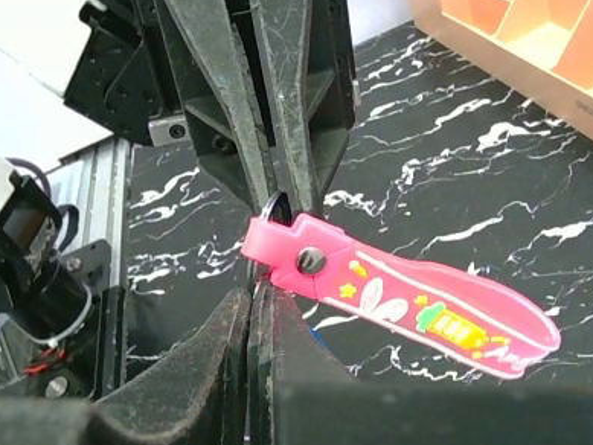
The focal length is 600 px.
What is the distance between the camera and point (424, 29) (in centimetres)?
67.0

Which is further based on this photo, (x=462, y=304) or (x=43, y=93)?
(x=43, y=93)

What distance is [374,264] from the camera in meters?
0.151

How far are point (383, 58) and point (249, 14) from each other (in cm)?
52.0

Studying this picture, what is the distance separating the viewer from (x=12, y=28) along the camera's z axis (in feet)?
0.963

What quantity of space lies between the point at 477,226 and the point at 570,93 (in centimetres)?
12.8

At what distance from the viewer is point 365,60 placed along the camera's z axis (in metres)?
0.682

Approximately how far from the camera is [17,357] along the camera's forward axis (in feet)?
1.752

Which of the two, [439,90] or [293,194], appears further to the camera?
[439,90]

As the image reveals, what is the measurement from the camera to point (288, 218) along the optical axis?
0.505ft

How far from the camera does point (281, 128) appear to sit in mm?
159

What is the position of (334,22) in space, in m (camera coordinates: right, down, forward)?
(0.013, -0.068, 0.203)

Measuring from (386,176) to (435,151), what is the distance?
4.7 centimetres

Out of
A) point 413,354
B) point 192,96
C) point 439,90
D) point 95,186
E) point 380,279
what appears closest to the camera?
point 380,279

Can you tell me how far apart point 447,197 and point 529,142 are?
8.3cm

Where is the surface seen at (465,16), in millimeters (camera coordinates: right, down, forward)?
(169, -207, 604)

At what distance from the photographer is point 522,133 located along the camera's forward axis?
0.499 m

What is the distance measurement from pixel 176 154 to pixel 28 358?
0.275m

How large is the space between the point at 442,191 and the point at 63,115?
49.0 centimetres

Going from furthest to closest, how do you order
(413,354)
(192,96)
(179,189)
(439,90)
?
(179,189) > (439,90) > (413,354) > (192,96)

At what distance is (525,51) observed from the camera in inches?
21.44

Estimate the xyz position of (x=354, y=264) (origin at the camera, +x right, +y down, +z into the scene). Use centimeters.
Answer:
(1.4, 1.0, 15.0)

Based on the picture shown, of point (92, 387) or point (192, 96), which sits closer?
point (192, 96)
